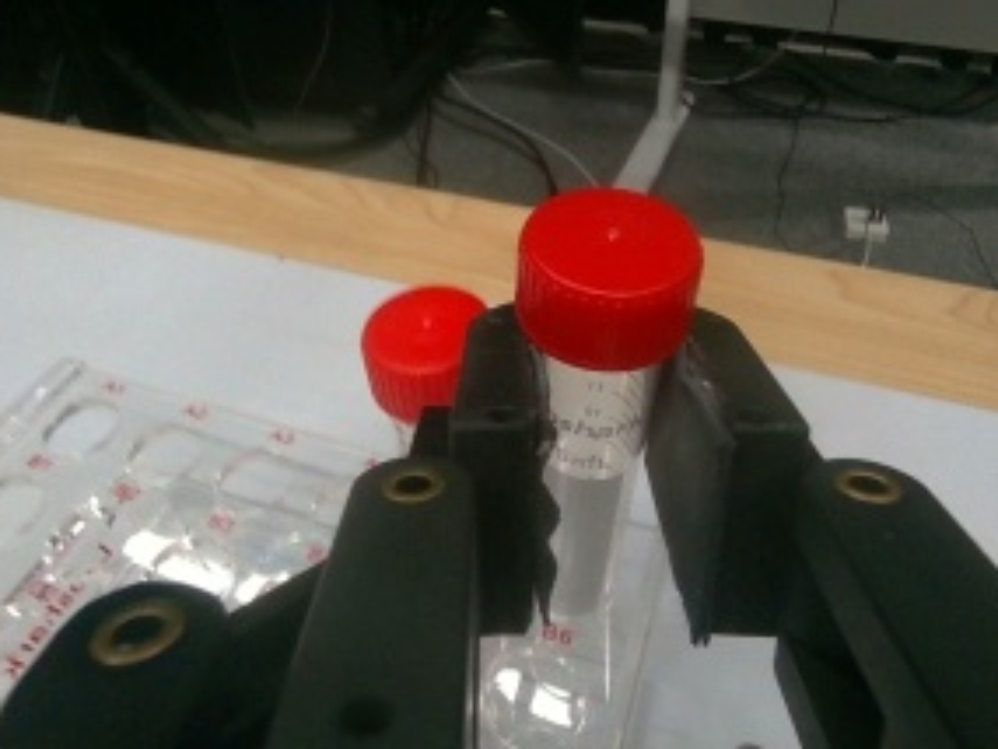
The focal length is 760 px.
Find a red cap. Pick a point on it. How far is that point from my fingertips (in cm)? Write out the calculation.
Where the fingertips would meet: at (580, 372), depth ≈ 11.2 cm
Red cap: at (611, 246), depth ≈ 7.3 cm
Ahead = object depth - fingertip depth = 7.3 - 11.2 = -3.9 cm
Right of the fingertips ≈ 0.0 cm
Down from the fingertips ≈ -1.4 cm
Total distance = √(ahead² + right² + down²) = √((-3.9)² + 0.0² + (-1.4)²) = 4.1 cm
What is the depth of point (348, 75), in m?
1.490
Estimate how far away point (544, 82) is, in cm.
185.5
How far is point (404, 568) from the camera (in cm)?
5.8
